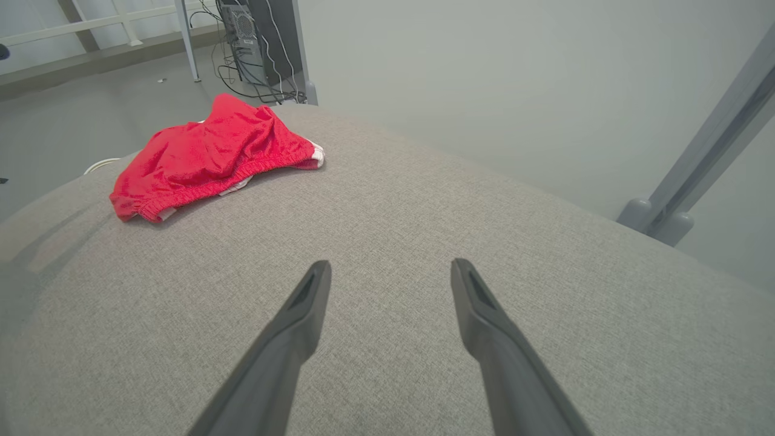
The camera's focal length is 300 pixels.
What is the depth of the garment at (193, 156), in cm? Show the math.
True span ≈ 19.3 cm
Opposite edges: (115, 183), (286, 126)
Span in the image = √((286 - 115)² + (183 - 126)²) = 180 px
Distance from the camera = focal length · true span / span in the image = 300 · 19.3 / 180 = 32.2 cm
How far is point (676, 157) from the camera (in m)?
0.497
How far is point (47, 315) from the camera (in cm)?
22.9
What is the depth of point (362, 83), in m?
0.851
